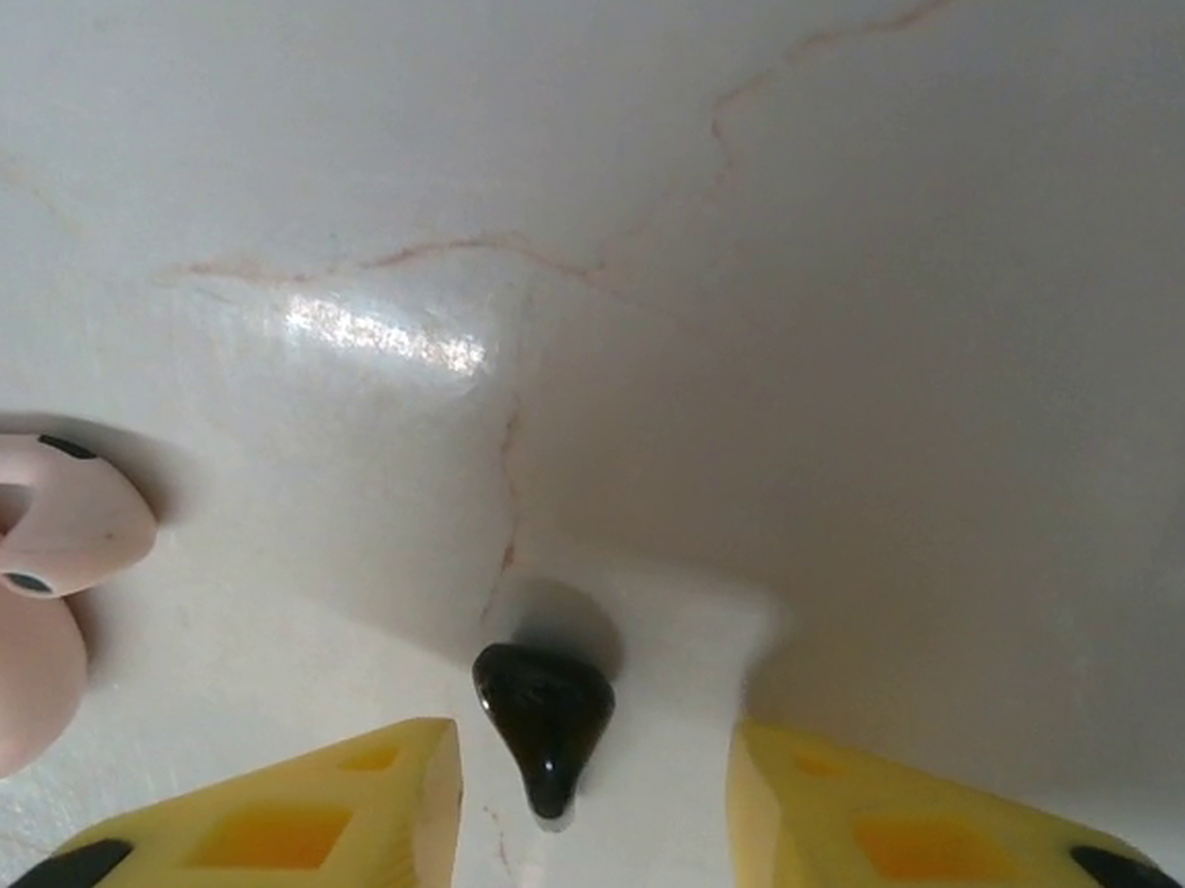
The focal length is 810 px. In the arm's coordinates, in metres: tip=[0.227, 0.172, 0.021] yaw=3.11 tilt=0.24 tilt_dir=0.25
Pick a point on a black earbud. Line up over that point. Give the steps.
Black earbud: at (543, 722)
Spot straight below the gripper: (594, 757)
Offset right in the image ≈ -0.005 m
Offset up in the image ≈ 0.008 m
Image right, in the arm's axes = (cos(yaw), sin(yaw)) = (cos(3.11), sin(3.11)) = (-1.000, 0.032)
Image up, in the arm's axes = (-sin(yaw), cos(yaw)) = (-0.032, -1.000)
Move = offset right * image right + offset up * image up = -0.005 * (-1.000, 0.032) + 0.008 * (-0.032, -1.000) = (0.005, -0.008) m
Goal = tip + move = (0.227, 0.172) + (0.005, -0.008) = (0.232, 0.164) m
Distance to move = sqrt(0.005^2 + (-0.008)^2) = 0.009 m
Lined up before moving (within 0.02 m)? 0.009 < 0.02, so yes
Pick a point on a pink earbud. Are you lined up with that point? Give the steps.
Pink earbud: at (56, 524)
Spot straight below the gripper: (594, 757)
Offset right in the image ≈ -0.063 m
Offset up in the image ≈ 0.024 m
Image right, in the arm's axes = (cos(yaw), sin(yaw)) = (cos(3.11), sin(3.11)) = (-1.000, 0.032)
Image up, in the arm's axes = (-sin(yaw), cos(yaw)) = (-0.032, -1.000)
Move = offset right * image right + offset up * image up = -0.063 * (-1.000, 0.032) + 0.024 * (-0.032, -1.000) = (0.062, -0.026) m
Goal = tip + move = (0.227, 0.172) + (0.062, -0.026) = (0.289, 0.146) m
Distance to move = sqrt(0.062^2 + (-0.026)^2) = 0.067 m
Lined up (within 0.02 m)? 0.067 >= 0.02, so no
